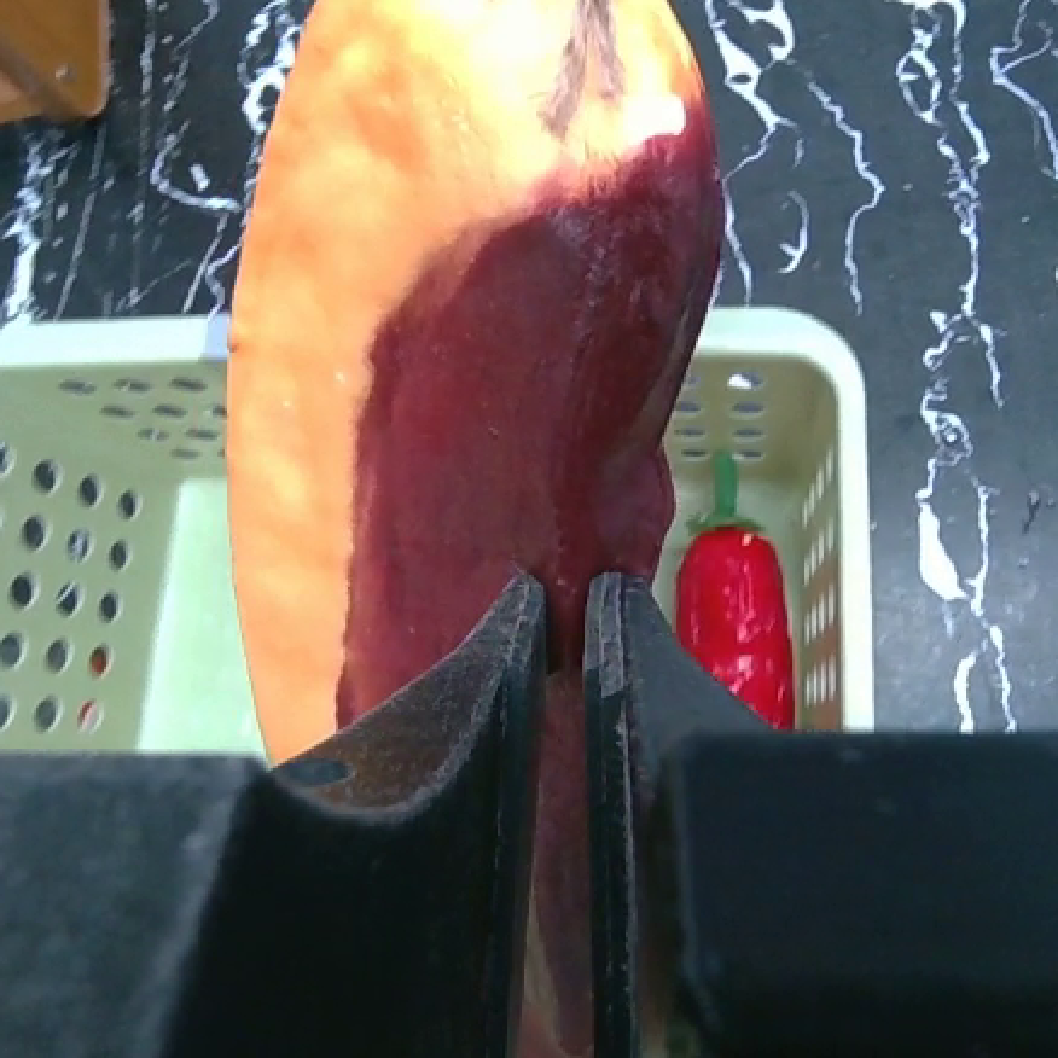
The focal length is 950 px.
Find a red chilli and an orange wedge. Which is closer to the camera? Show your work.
Red chilli: pixel (735, 612), depth ≈ 23.9 cm
Orange wedge: pixel (419, 358), depth ≈ 14.5 cm
Depths: 14.5 < 23.9
Closer: orange wedge
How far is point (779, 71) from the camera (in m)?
0.31
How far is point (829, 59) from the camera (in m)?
0.31
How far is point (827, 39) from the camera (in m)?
0.31
